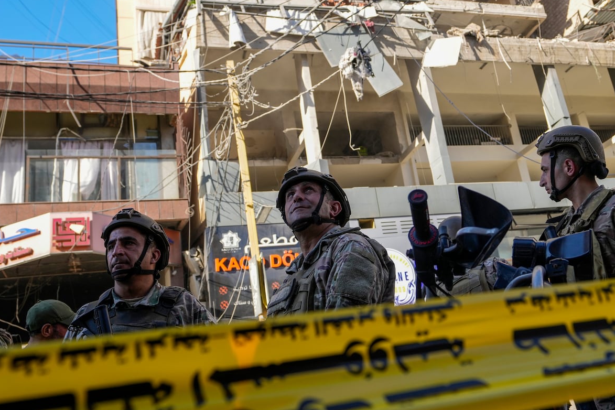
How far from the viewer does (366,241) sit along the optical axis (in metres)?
2.56

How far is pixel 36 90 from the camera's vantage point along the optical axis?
12.8 meters

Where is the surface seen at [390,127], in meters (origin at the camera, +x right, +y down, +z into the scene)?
(2.69, -2.52, 17.12)

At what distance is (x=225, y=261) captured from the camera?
1168 centimetres

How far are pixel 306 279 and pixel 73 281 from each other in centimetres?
1171

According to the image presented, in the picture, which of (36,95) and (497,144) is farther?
(497,144)

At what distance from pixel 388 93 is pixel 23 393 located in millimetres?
16627

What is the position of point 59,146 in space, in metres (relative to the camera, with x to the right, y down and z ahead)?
(-5.89, -1.40, 13.14)

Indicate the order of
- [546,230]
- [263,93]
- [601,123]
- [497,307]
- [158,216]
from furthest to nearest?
1. [601,123]
2. [263,93]
3. [158,216]
4. [546,230]
5. [497,307]

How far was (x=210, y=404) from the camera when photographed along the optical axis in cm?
101

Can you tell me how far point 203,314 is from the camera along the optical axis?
129 inches

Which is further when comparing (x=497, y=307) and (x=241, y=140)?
(x=241, y=140)

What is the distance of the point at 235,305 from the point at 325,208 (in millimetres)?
8774

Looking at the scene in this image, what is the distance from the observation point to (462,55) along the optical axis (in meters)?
15.2

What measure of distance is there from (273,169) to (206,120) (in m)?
3.65

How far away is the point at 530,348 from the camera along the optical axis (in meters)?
1.21

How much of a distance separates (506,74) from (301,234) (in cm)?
1576

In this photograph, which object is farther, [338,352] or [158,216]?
[158,216]

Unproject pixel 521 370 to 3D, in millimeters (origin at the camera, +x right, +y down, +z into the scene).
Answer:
(479, 370, 1171)

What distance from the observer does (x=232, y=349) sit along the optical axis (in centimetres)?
107

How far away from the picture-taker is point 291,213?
2.91 meters

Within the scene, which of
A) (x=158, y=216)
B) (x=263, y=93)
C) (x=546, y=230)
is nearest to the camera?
(x=546, y=230)

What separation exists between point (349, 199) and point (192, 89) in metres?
4.92
